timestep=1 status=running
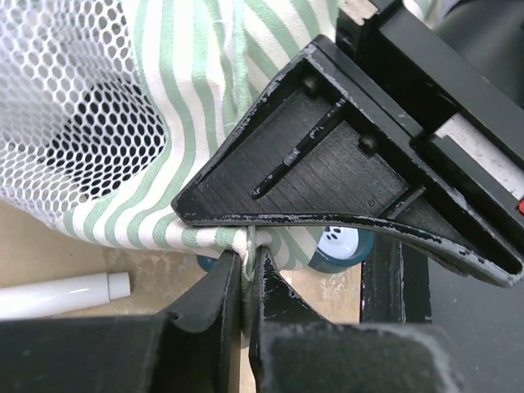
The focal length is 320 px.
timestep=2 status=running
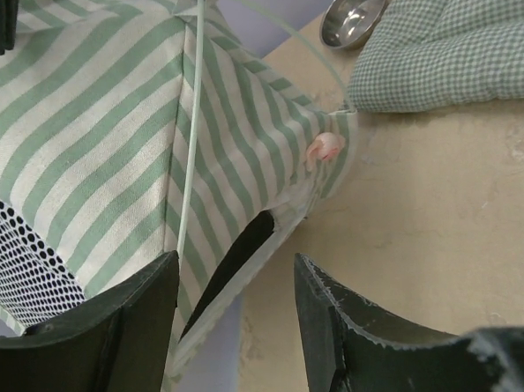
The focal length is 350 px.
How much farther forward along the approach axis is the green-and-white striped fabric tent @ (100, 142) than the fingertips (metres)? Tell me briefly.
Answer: About 0.067 metres.
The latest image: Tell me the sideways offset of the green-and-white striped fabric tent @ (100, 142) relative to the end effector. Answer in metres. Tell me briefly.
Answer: Around 0.074 metres to the left.
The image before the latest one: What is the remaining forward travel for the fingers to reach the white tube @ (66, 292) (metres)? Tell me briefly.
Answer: 0.055 metres along the approach axis.
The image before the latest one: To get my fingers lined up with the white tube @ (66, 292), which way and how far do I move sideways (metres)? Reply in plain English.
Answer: 0.184 metres to the left to line up with the white tube @ (66, 292).
